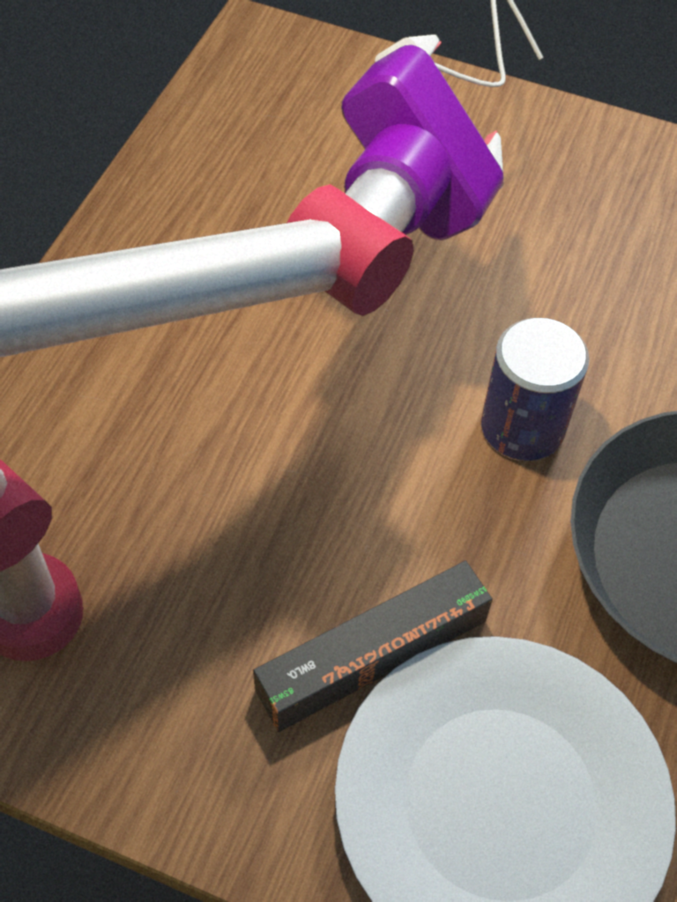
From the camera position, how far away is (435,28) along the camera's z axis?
2502 millimetres

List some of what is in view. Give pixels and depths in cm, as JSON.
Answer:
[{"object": "can", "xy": [533, 388], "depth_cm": 95.0}, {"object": "plate", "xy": [503, 782], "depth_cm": 88.6}]

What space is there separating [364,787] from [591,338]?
472mm

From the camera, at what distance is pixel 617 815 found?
0.871 m

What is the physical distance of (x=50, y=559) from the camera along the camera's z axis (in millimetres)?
940

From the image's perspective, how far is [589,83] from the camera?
242.4 centimetres

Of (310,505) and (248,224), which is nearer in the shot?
(310,505)

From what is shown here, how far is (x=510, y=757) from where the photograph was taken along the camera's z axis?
897mm

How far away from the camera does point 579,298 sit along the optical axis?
3.738 feet

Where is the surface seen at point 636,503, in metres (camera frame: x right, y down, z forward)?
(0.249, 0.044, 1.016)

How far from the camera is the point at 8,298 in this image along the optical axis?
64.5 centimetres

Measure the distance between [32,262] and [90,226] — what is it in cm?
101.8

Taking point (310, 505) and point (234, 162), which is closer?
point (310, 505)

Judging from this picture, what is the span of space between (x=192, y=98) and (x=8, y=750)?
70.6cm

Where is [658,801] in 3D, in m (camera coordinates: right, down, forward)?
(0.228, 0.250, 0.866)

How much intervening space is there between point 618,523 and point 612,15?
6.056ft

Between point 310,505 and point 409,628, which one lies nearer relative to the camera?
point 409,628

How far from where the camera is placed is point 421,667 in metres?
0.916
